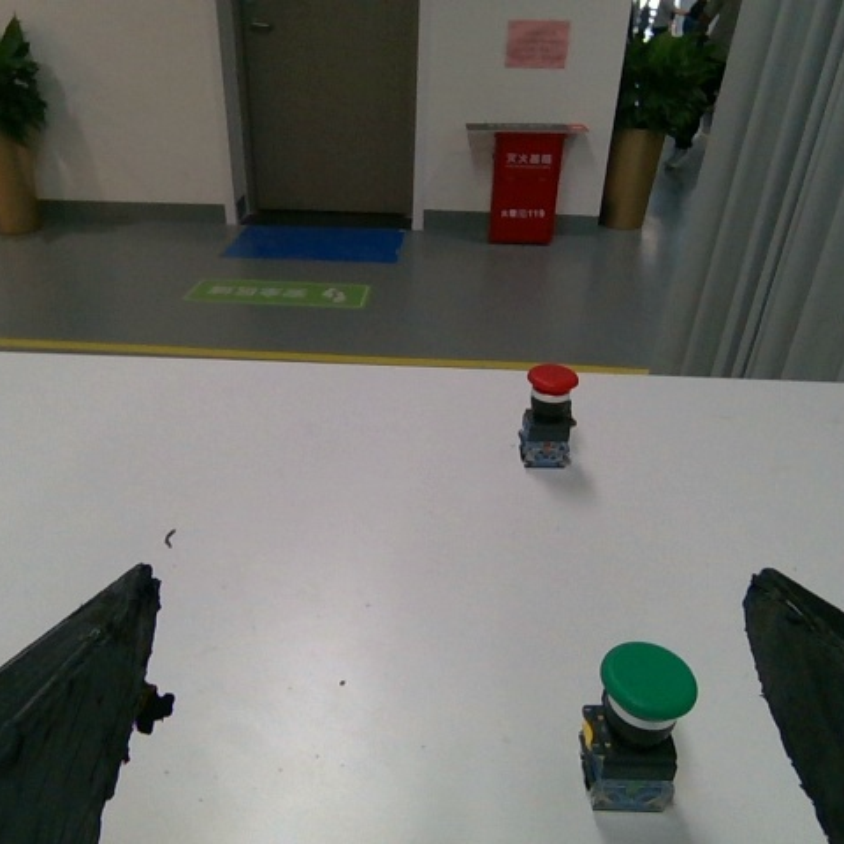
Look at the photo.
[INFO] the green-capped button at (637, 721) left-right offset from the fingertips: right 9.1 centimetres
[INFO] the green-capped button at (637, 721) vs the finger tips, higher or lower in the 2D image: lower
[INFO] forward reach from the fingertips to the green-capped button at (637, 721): 10.2 centimetres
